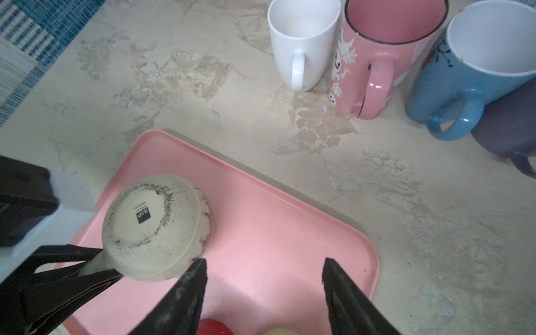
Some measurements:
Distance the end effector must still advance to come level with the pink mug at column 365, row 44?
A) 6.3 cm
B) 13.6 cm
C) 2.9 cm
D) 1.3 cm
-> B
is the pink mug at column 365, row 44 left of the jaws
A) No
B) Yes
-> A
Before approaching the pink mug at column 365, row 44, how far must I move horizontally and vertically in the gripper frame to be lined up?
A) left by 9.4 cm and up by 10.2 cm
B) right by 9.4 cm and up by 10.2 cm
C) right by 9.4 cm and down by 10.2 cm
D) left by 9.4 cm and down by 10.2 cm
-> B
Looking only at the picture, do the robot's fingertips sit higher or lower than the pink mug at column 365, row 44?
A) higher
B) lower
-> B
